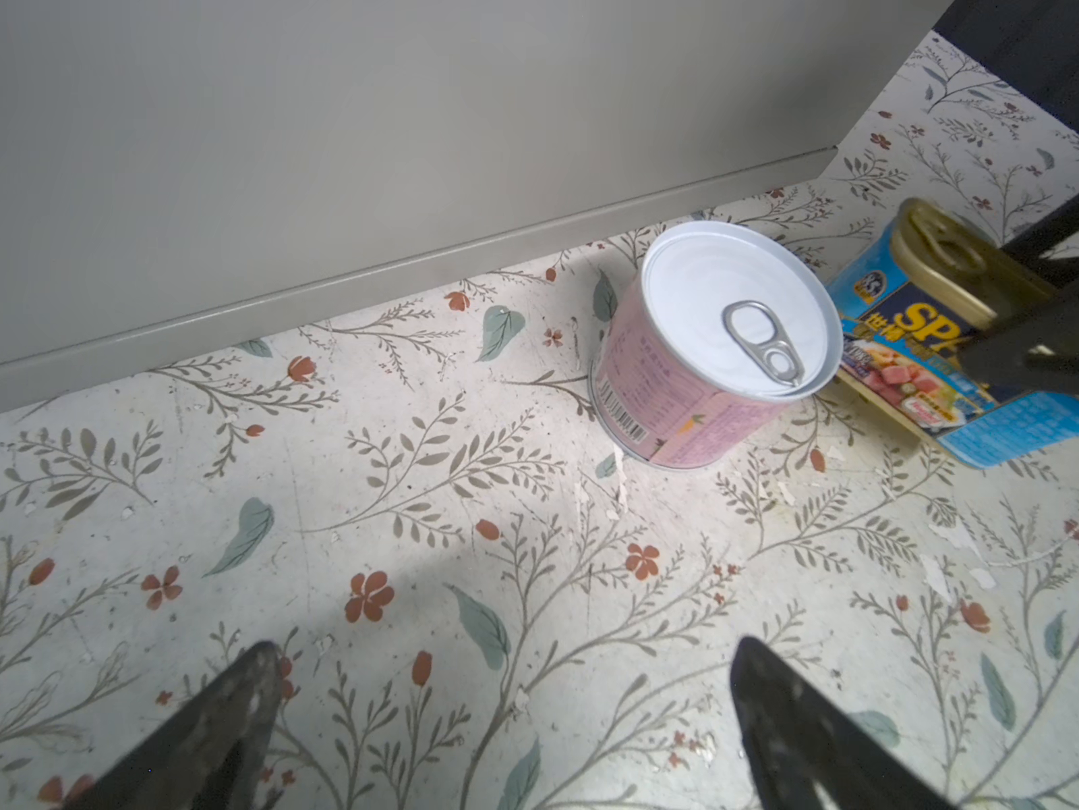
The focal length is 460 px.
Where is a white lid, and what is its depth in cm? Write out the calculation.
Pixel: (712, 265)
Opposite edges: (649, 251), (834, 372)
Size in pixels = sqrt((834 - 649)^2 + (372 - 251)^2) = 221 px
Actual size: about 7.4 cm
Depth = focal length * actual size / size in pixels = 460 * 7.4 / 221 = 15.4 cm
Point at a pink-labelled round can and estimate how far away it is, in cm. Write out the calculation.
Pixel: (725, 339)
Opposite edges: (645, 256), (761, 425)
Size in pixels = sqrt((761 - 645)^2 + (425 - 256)^2) = 205 px
Actual size: about 6.9 cm
Depth = focal length * actual size / size in pixels = 460 * 6.9 / 205 = 15.5 cm
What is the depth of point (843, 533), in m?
0.197
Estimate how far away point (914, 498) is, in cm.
21.0
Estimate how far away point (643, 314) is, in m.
0.157
